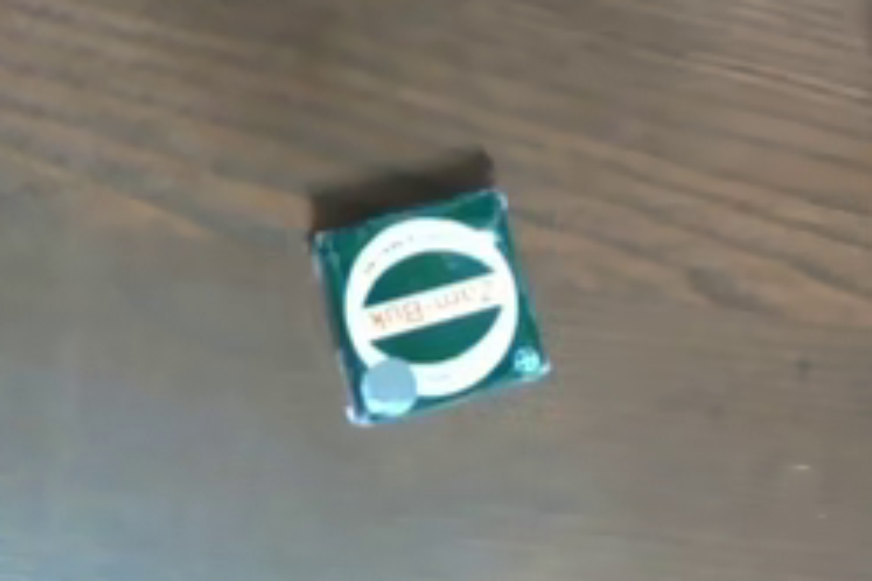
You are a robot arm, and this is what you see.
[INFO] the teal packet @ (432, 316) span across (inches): 2.5
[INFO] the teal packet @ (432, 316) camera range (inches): 14.2
